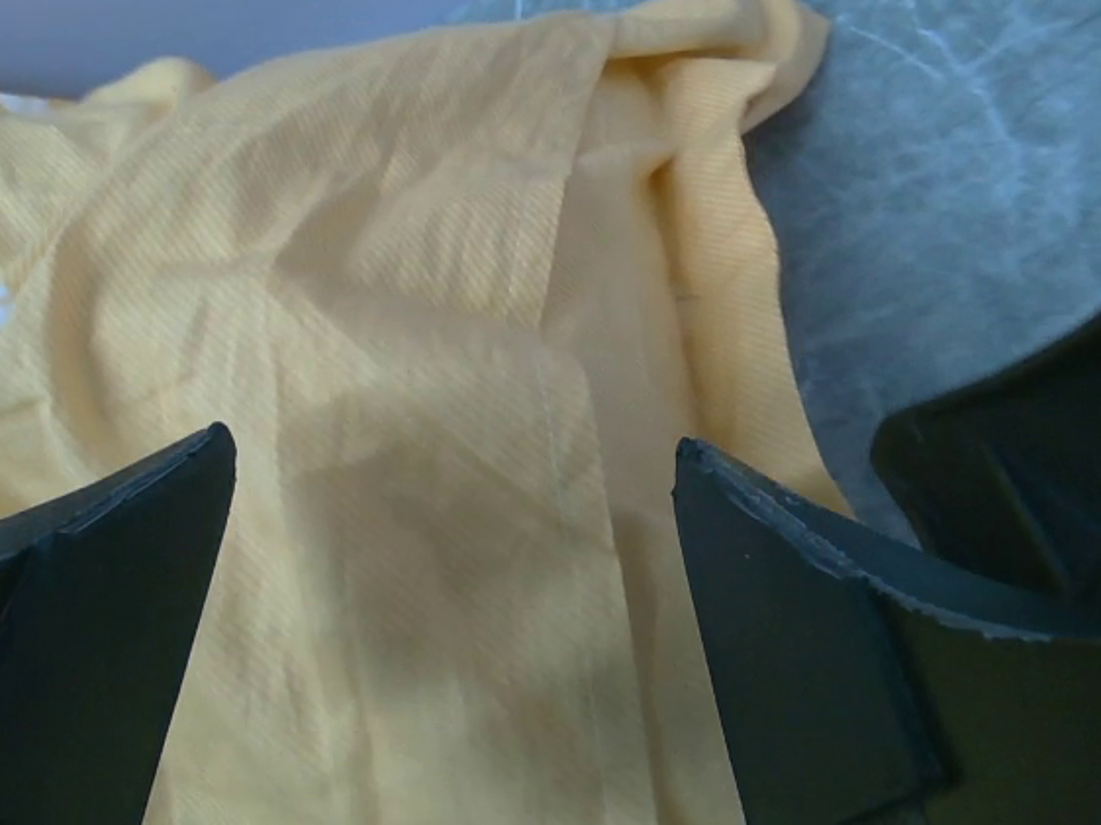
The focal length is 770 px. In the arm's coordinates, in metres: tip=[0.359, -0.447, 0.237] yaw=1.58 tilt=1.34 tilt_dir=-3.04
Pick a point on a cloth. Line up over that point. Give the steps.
Cloth: at (457, 267)
Where the gripper would land: (505, 491)
Gap right in the picture: about -0.012 m
Gap up in the picture: about 0.061 m
Picture right, in the arm's axes = (cos(yaw), sin(yaw)) = (cos(1.58), sin(1.58)) = (-0.009, 1.000)
Picture up, in the arm's axes = (-sin(yaw), cos(yaw)) = (-1.000, -0.009)
Move = gap right * picture right + gap up * picture up = -0.012 * (-0.009, 1.000) + 0.061 * (-1.000, -0.009) = (-0.061, -0.013) m
Target = tip + move = (0.359, -0.447) + (-0.061, -0.013) = (0.298, -0.460) m
Distance to move = sqrt((-0.061)^2 + (-0.013)^2) = 0.062 m
Lined up before the move (within 0.02 m)? 0.062 >= 0.02, so no
